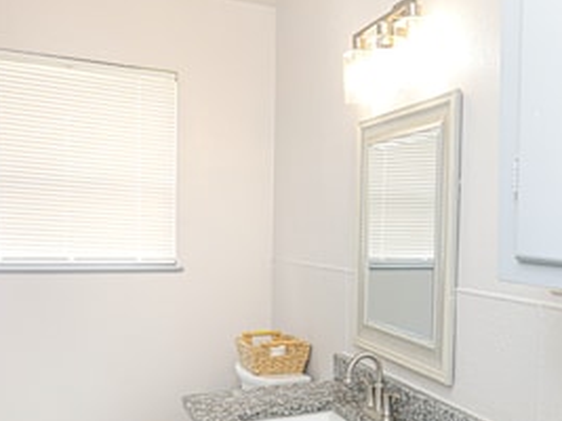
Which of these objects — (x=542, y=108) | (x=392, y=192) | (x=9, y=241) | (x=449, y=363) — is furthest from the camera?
(x=9, y=241)

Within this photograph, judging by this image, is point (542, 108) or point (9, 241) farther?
point (9, 241)

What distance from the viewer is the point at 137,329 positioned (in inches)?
117

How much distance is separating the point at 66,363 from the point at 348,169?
60.4 inches

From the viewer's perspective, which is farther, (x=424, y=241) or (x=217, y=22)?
(x=217, y=22)

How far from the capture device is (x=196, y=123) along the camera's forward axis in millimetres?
3075

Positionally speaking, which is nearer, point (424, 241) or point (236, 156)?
point (424, 241)

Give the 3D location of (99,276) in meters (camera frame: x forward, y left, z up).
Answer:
(2.94, 0.76, -0.30)

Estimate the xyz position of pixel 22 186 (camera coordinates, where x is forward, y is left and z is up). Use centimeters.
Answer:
(290, 104, 9)

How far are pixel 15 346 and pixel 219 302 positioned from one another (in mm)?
843

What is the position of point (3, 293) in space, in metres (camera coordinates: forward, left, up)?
(2.85, 1.11, -0.36)

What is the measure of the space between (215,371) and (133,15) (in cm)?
165

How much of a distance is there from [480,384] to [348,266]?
870 millimetres

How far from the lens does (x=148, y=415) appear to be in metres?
2.96

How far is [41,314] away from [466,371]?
78.4 inches

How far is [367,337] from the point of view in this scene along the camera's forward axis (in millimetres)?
2041

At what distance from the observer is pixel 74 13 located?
295 cm

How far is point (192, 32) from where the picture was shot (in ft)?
10.1

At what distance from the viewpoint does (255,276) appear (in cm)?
311

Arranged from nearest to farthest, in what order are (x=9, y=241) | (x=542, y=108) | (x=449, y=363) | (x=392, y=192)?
(x=542, y=108), (x=449, y=363), (x=392, y=192), (x=9, y=241)

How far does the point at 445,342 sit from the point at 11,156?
6.82ft

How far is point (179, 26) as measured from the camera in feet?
10.1

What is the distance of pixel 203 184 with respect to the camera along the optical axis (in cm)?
307
